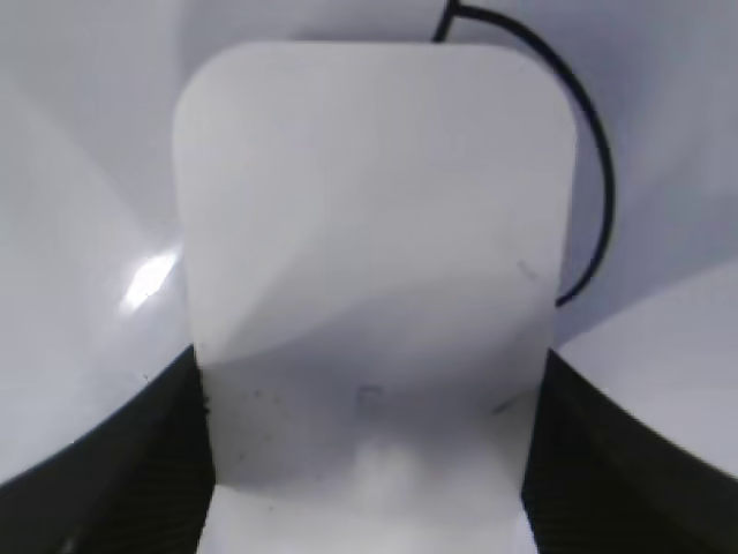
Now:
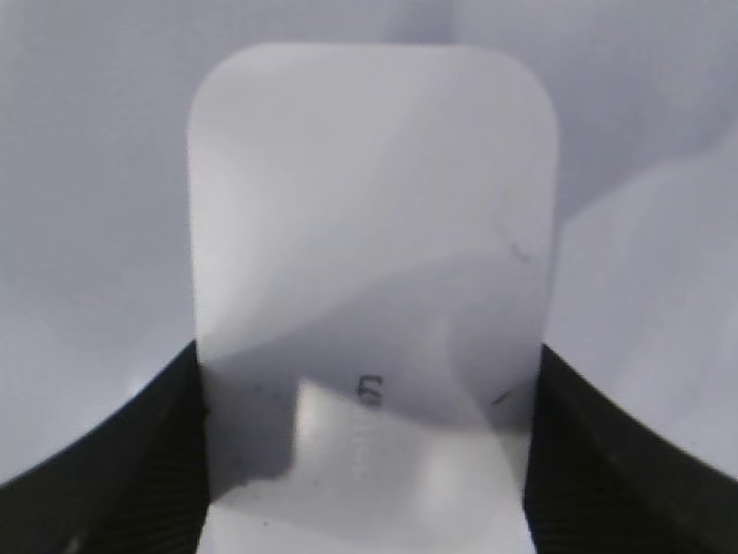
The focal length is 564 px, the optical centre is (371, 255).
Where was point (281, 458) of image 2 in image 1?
moved
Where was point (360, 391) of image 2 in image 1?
moved
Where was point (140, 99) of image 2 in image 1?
out of view
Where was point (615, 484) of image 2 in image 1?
on the gripper
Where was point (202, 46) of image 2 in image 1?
out of view
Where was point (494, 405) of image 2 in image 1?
moved
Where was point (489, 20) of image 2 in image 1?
out of view
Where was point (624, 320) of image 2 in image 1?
out of view
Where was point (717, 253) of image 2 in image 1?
out of view
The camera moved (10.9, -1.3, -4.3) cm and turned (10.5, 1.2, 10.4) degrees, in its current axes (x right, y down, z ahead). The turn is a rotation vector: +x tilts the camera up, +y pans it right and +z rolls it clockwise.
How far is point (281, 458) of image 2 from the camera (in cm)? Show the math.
Match in image 1: it moved, so can't triangulate
Depth by eye ≈ 10.6 cm
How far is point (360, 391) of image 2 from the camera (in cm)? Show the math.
Match in image 1: it moved, so can't triangulate
Depth by eye ≈ 10.2 cm
